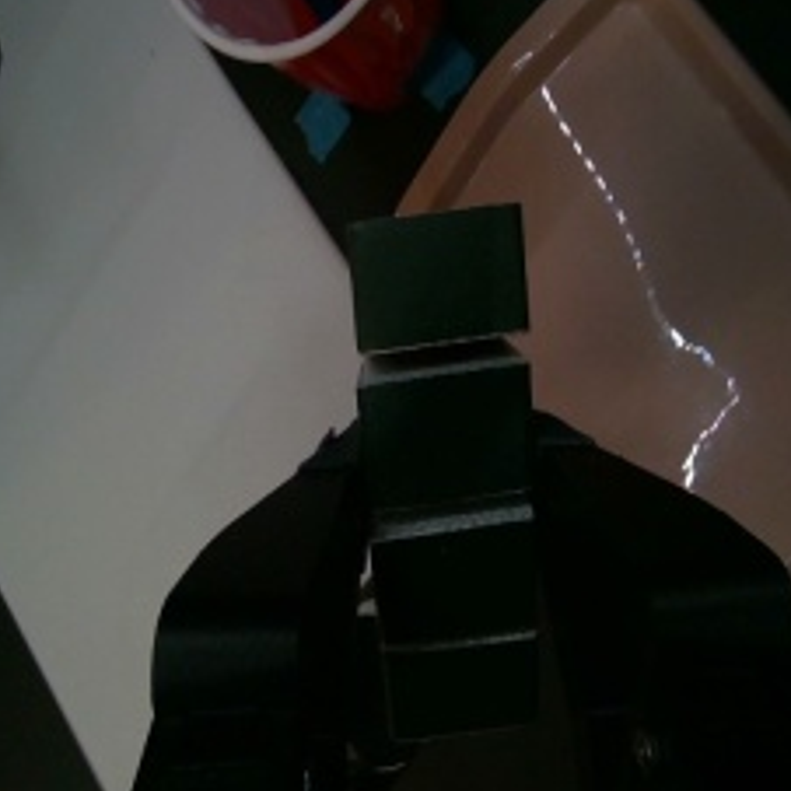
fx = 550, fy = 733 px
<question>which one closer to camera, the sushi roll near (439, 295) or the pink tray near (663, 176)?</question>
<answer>Going with the sushi roll.</answer>
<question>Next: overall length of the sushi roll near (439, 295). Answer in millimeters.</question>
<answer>It measures roughly 36 millimeters.</answer>
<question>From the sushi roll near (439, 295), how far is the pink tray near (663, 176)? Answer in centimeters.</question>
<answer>Close to 17.2 centimeters.</answer>
